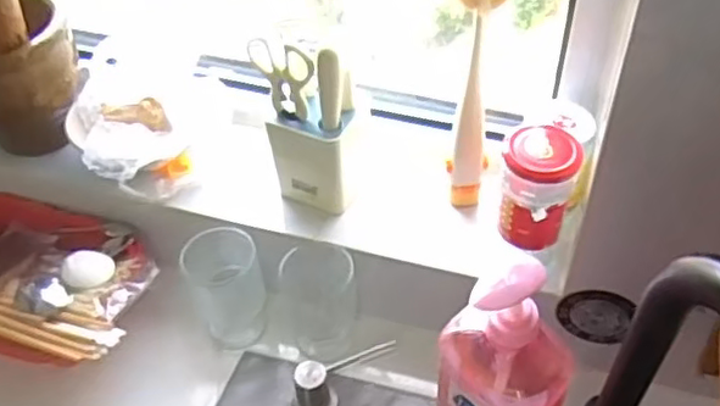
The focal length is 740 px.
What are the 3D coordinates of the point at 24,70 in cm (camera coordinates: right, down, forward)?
(-30.6, -12.3, 72.5)

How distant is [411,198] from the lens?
0.745m

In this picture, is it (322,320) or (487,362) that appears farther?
(322,320)

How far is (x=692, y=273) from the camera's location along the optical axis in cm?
35.9

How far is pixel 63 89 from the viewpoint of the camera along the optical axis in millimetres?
764

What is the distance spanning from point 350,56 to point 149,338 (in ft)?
1.220

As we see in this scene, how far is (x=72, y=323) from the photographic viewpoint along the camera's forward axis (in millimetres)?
684

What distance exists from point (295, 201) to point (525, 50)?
0.900 feet

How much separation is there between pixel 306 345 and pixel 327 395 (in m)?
0.075

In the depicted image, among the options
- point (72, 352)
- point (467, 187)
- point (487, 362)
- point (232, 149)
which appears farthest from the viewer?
point (232, 149)

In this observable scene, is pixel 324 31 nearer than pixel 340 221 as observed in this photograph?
No

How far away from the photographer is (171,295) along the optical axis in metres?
0.792

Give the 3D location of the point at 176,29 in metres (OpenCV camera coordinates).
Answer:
(-0.196, -0.187, 0.827)

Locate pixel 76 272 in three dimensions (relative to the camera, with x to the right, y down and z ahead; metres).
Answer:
(-0.260, 0.064, 0.724)

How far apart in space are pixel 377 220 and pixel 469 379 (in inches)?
9.23

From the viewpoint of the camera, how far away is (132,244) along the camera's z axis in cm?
75.3

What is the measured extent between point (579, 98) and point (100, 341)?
46.7 centimetres

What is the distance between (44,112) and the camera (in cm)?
75.4

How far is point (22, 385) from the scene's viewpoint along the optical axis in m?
0.759

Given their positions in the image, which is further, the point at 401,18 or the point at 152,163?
the point at 401,18

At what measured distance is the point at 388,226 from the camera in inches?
28.77

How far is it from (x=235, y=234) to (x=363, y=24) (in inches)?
11.57

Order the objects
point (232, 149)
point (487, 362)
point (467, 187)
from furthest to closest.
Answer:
point (232, 149) > point (467, 187) > point (487, 362)
